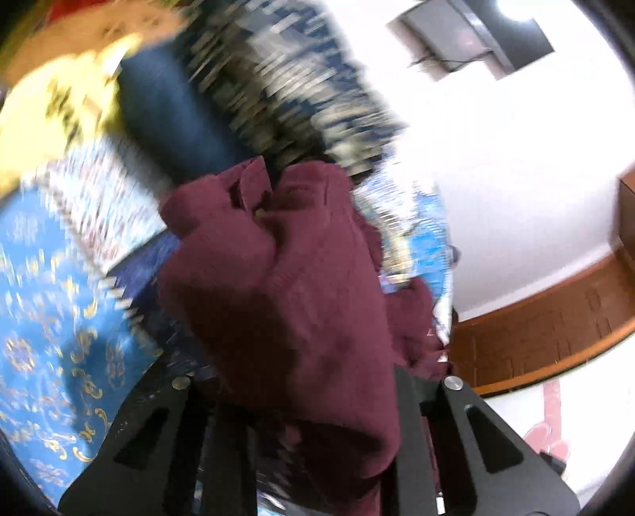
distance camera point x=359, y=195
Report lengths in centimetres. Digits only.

39.2

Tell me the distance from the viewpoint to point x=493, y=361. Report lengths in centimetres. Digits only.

148.2

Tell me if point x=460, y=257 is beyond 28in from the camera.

Yes

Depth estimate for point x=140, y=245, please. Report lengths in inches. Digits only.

6.3

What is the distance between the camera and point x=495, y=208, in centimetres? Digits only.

129.4

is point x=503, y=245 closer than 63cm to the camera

No

